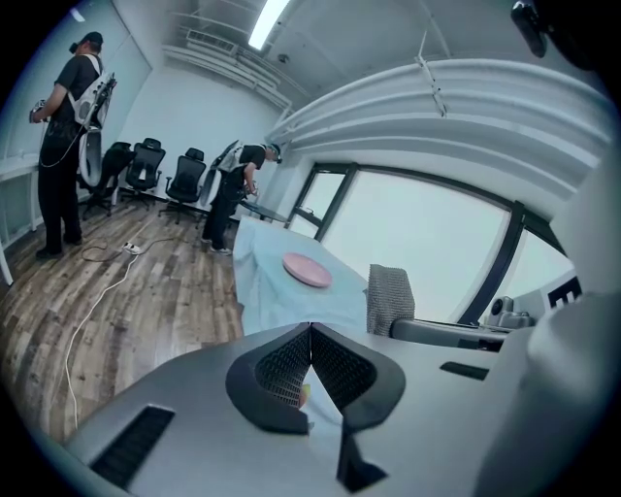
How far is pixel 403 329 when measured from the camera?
11.0 centimetres

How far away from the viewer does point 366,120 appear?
3.484ft

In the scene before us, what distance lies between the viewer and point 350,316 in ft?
1.548

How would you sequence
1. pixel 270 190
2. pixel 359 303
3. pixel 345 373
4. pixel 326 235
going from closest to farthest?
1. pixel 345 373
2. pixel 359 303
3. pixel 326 235
4. pixel 270 190

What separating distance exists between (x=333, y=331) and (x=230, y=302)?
4.413 feet

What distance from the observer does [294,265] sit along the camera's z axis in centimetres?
63.9

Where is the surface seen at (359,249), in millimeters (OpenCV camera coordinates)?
(497, 3, 1439)

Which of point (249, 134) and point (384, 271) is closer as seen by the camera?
point (384, 271)

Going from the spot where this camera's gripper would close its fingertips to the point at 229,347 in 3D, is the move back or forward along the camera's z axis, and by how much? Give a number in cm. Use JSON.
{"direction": "back", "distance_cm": 4.7}

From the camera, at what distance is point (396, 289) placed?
0.417 ft

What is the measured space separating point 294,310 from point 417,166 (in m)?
1.420

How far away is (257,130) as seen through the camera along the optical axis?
241.0cm

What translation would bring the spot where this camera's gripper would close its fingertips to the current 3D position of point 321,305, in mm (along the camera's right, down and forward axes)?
(29, 130, 355)

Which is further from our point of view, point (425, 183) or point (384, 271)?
point (425, 183)

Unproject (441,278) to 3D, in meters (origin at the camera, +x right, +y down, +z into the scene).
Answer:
(0.927, 0.202, 0.830)

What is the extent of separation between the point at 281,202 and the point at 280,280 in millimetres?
2138

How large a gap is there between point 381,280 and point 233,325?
1.196 metres

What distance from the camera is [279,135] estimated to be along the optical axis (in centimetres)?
230.5

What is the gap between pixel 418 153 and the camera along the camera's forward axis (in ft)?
2.675

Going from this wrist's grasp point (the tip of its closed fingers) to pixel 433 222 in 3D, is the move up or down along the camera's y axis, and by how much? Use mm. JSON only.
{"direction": "up", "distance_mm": 265}

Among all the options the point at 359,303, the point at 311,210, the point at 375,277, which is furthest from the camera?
the point at 311,210

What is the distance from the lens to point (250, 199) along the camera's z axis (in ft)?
9.137

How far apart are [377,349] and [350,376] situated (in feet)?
0.068

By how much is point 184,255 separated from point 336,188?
6.725 feet

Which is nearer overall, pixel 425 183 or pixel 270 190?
pixel 425 183

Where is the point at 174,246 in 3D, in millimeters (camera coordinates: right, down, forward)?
(-1576, -42, 1340)

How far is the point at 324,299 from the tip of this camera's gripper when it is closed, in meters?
0.419
